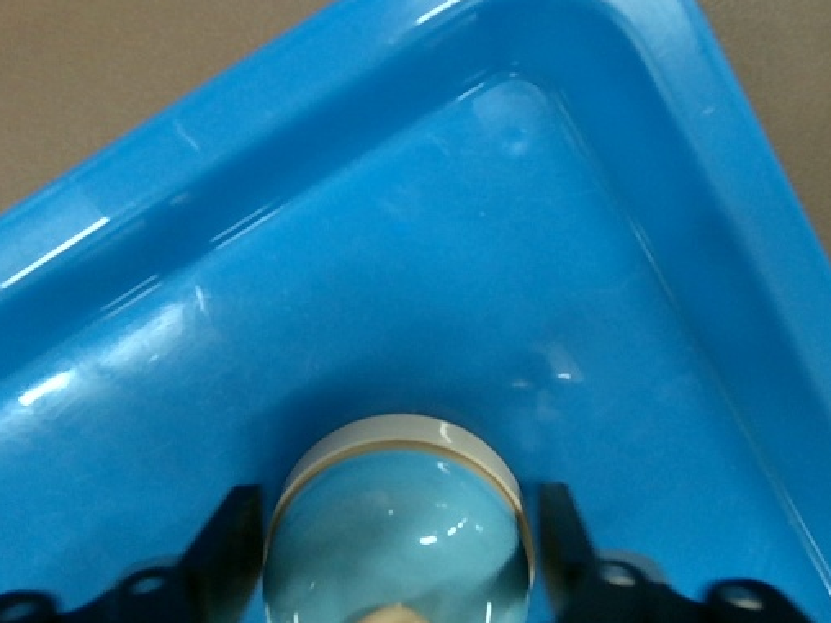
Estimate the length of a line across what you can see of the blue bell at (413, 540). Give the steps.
Physical size ≈ 5.8 cm
Edge pixels: (267, 540), (534, 540)
Size in the image = 534 − 267 = 267 px
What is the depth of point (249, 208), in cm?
14.2
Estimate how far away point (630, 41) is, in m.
0.117
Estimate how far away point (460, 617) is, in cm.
12.5
